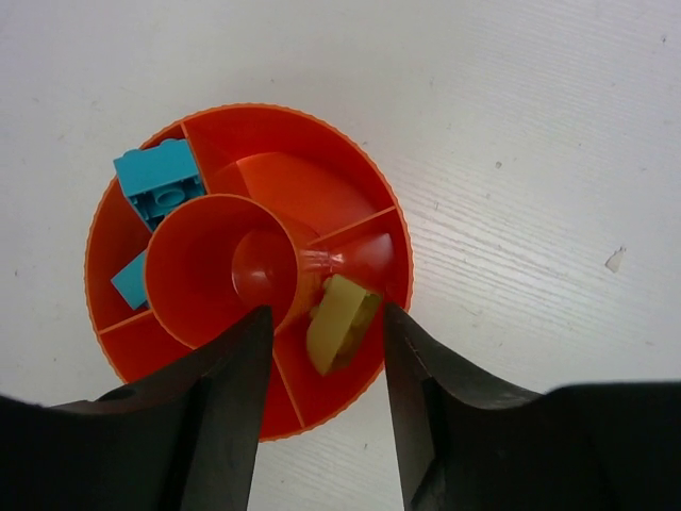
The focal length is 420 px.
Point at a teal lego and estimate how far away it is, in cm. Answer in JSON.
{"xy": [160, 178], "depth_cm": 17.7}
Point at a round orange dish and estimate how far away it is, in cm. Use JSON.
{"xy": [296, 194], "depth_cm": 24.6}
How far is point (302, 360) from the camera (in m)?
0.191
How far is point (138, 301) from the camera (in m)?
0.199
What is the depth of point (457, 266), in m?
0.268
